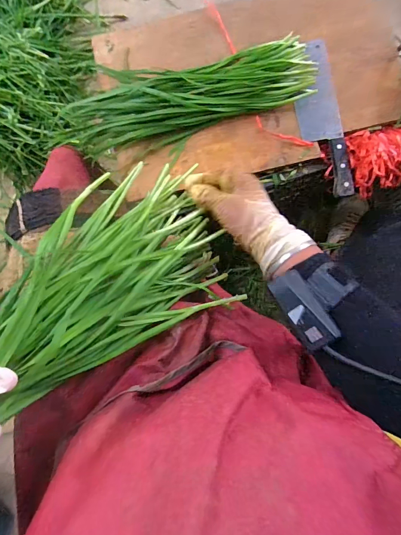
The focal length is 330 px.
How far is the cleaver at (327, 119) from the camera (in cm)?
56.0
